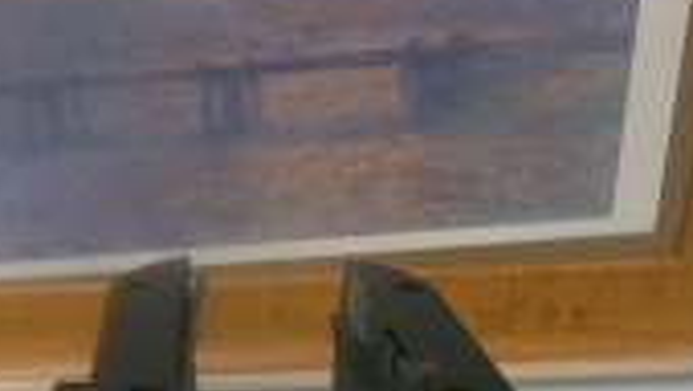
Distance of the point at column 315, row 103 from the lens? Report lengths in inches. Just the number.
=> 7.8
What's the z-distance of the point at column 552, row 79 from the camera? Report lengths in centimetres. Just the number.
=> 20.5
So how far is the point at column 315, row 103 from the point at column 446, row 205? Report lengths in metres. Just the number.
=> 0.039
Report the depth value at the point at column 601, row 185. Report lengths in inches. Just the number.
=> 8.5
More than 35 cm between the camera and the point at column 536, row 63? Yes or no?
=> no
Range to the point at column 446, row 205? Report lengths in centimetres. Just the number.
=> 21.3
